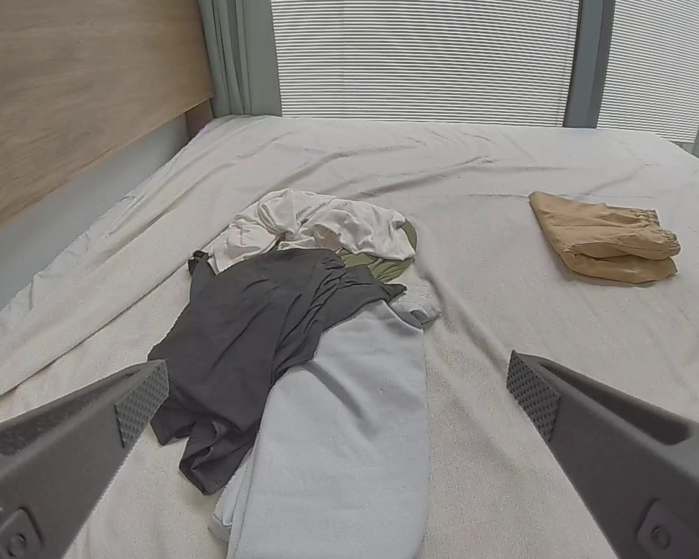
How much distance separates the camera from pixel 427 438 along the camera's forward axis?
36.3 cm

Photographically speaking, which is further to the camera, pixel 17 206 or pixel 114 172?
pixel 114 172

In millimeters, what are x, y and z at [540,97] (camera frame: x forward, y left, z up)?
(1358, -864, 756)

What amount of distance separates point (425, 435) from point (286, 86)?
1.38 metres

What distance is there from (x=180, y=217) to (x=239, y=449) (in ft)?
1.66

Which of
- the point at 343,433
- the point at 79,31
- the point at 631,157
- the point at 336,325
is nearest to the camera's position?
the point at 343,433

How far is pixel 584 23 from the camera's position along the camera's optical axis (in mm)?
1129

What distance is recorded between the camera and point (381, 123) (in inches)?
48.90

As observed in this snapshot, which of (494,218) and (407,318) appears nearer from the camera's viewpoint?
(407,318)

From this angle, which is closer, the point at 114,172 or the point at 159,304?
the point at 159,304

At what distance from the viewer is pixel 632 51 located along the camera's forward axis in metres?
1.14

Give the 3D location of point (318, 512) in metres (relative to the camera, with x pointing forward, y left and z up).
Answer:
(0.279, 0.022, -0.189)

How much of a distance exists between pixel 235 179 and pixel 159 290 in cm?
39.4

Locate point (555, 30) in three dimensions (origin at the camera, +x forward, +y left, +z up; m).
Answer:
(1.183, -0.912, 0.998)

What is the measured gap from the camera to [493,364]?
440mm

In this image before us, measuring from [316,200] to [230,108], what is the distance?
928mm

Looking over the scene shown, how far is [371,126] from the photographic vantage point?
1204mm

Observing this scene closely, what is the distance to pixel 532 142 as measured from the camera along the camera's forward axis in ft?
3.68

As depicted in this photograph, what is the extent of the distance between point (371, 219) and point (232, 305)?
300mm

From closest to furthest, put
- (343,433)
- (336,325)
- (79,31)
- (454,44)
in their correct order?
(343,433)
(336,325)
(79,31)
(454,44)

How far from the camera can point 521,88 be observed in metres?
1.33

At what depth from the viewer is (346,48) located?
4.035 ft

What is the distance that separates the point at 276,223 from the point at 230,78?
3.148 feet
